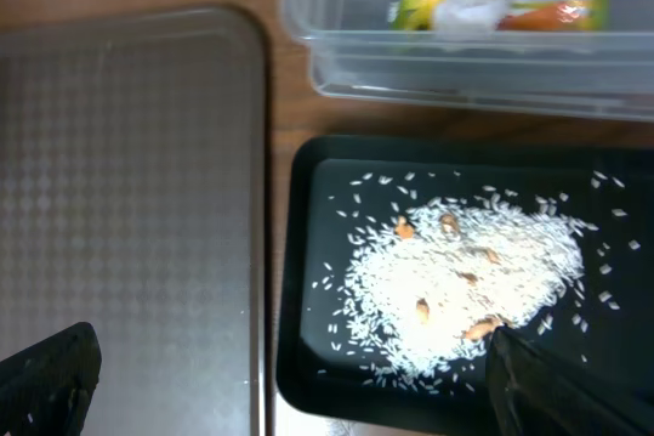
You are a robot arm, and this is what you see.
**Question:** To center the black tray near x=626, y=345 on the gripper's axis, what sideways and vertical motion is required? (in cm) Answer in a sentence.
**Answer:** To line the gripper up with the black tray near x=626, y=345 in its own frame, it should move 22.8 cm right and 11.8 cm down.

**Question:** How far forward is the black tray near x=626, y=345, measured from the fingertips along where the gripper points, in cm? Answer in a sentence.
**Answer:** The approach-axis offset between the TCP and the black tray near x=626, y=345 is 13.3 cm.

